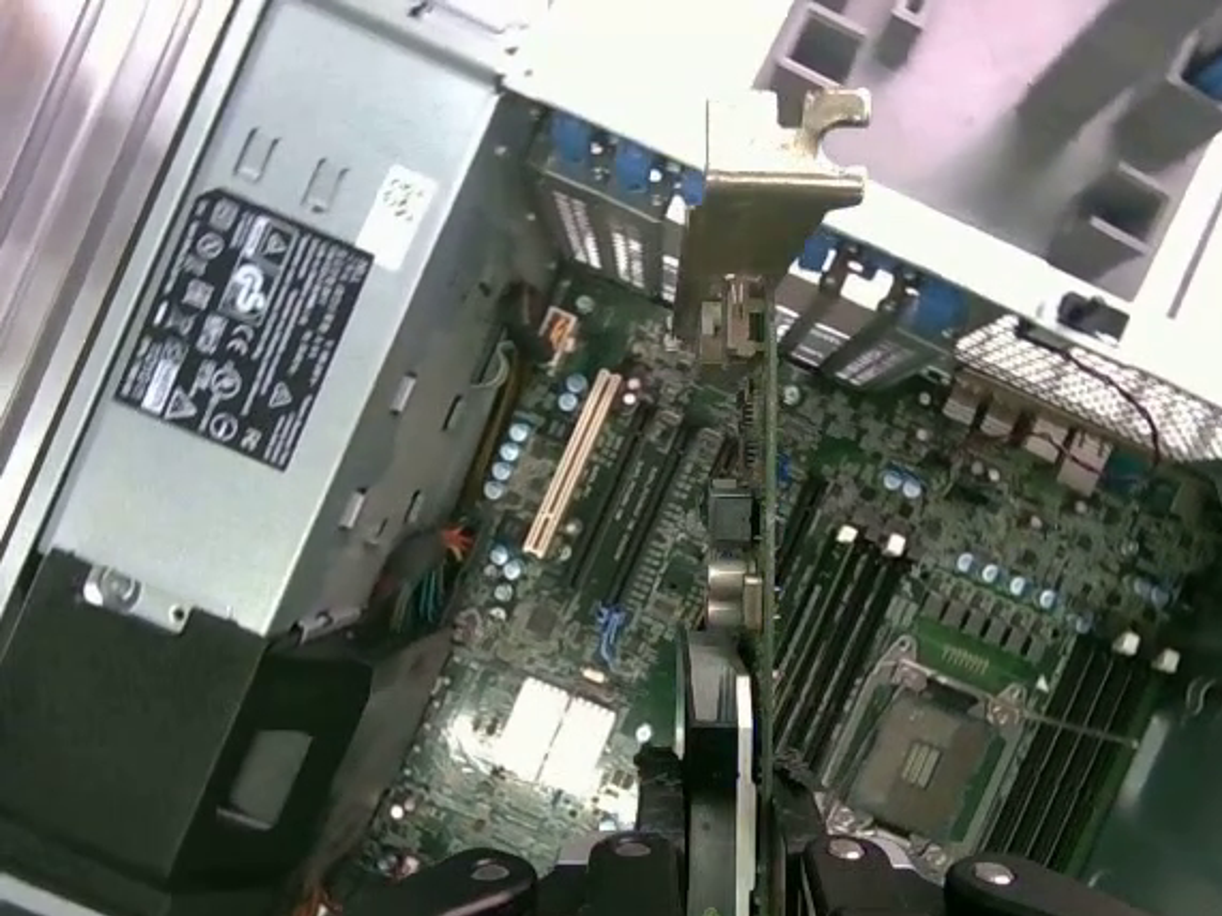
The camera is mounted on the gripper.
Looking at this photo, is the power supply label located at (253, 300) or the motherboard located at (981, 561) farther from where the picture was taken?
the motherboard
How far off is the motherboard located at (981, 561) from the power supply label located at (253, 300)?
304 millimeters
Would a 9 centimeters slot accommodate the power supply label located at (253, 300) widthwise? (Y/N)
Y
